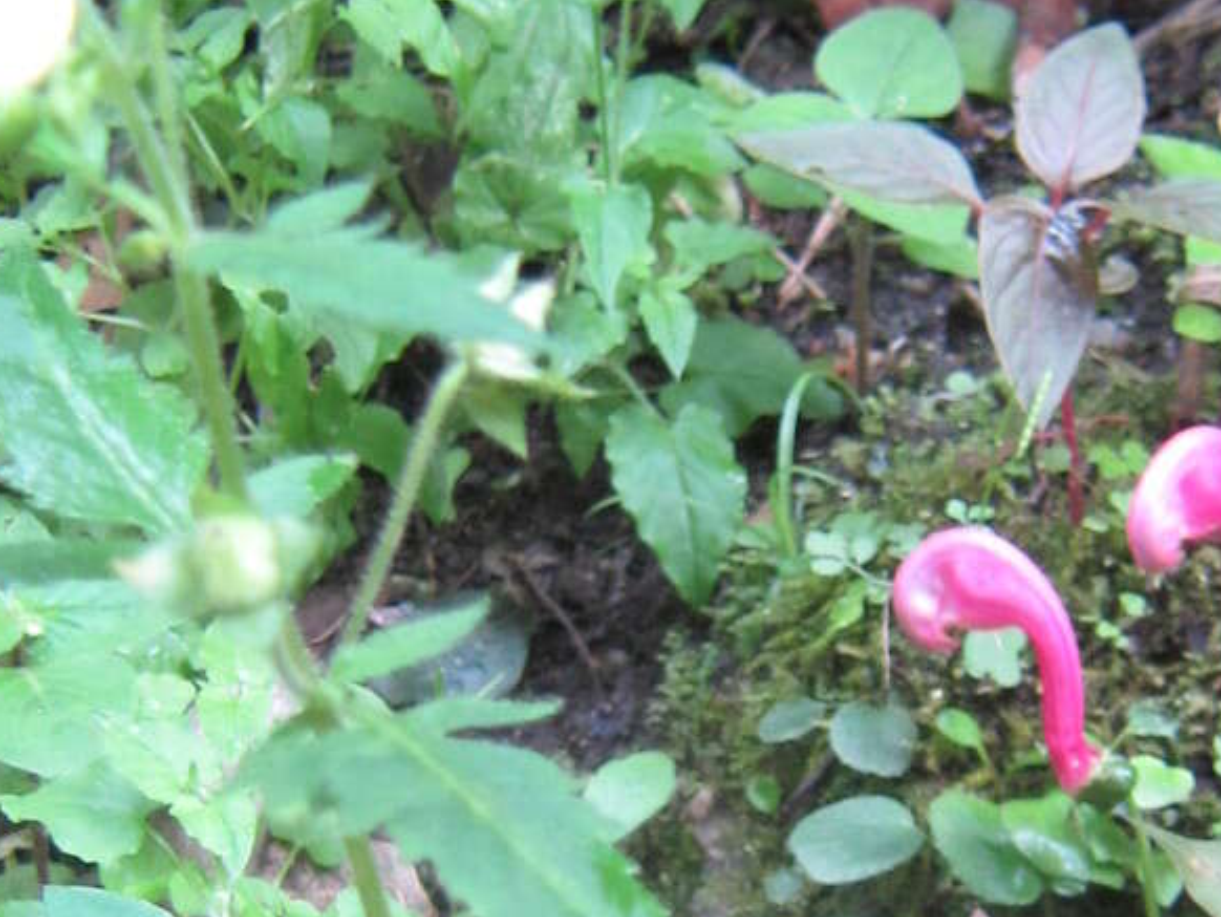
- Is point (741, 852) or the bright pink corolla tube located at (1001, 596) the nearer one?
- the bright pink corolla tube located at (1001, 596)
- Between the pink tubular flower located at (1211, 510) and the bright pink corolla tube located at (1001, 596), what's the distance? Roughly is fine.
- 3cm
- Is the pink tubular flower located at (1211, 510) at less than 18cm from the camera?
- no
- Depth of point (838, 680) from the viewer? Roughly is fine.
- 35cm
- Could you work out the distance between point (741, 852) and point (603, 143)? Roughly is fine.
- 9cm
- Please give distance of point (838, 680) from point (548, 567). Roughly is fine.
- 6cm
